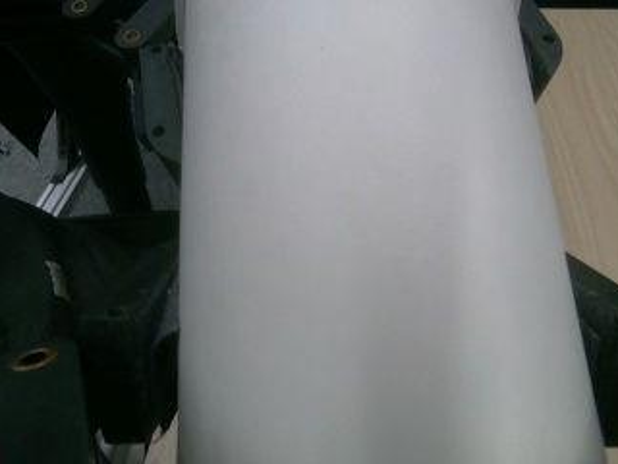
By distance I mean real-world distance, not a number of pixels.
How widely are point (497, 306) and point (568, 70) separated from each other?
0.364 metres

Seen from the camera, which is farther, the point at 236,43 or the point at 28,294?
the point at 28,294

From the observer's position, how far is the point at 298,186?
0.210 ft

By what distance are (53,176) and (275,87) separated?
4.035 ft

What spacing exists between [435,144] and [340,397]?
0.132ft

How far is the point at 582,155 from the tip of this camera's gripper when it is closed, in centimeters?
25.4

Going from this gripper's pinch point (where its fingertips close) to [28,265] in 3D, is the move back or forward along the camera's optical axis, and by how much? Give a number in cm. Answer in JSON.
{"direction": "forward", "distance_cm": 19.4}

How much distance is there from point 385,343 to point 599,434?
0.040m

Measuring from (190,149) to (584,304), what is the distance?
0.245 feet

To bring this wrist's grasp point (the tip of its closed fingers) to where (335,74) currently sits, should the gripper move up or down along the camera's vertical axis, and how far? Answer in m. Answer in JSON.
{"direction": "up", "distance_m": 0.032}

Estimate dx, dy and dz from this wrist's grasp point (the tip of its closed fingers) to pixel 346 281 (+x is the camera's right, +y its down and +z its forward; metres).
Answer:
(-0.004, 0.000, -0.052)

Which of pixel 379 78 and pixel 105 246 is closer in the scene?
pixel 379 78

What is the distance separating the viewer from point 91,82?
372 millimetres

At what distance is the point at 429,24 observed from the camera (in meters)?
0.071

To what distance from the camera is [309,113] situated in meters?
0.066

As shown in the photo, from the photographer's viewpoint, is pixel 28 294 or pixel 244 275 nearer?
pixel 244 275

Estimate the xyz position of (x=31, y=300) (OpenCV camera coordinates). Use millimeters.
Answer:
(-192, 48, 291)

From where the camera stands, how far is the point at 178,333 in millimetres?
71

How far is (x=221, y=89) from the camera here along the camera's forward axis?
0.073m

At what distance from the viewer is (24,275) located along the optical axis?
0.988 feet

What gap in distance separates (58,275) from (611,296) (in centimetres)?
34.6

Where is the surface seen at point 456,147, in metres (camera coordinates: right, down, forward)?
(0.023, -0.013, 0.066)

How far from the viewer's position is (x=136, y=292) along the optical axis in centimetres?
7.2

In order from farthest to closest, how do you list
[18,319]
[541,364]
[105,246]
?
[105,246], [18,319], [541,364]

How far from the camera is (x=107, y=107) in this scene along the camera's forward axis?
0.397 m

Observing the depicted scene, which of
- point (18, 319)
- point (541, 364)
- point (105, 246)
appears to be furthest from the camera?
point (105, 246)

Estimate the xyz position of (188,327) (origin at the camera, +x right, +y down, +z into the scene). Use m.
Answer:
(-0.020, 0.016, 0.068)
